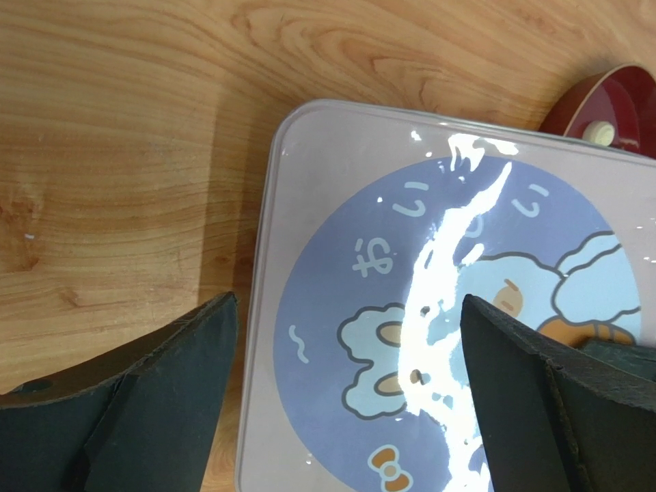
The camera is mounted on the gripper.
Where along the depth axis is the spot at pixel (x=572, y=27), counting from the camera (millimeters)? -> About 340 mm
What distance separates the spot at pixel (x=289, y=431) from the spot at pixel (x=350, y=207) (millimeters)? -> About 86 mm
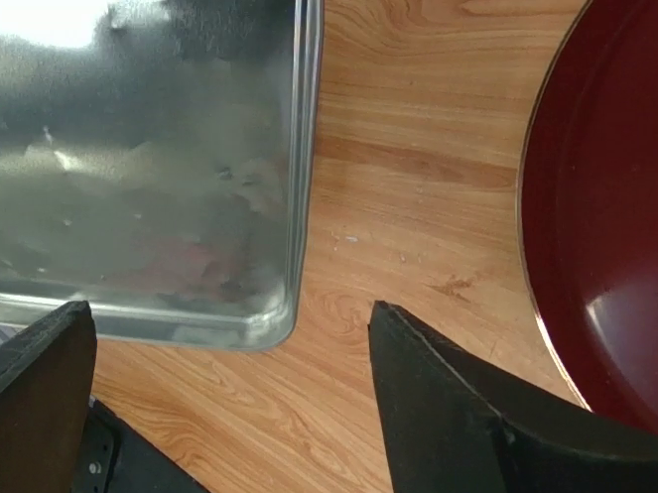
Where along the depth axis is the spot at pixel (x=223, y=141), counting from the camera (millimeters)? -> About 193 mm
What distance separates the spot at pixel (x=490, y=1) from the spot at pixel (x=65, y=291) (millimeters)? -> About 274 mm
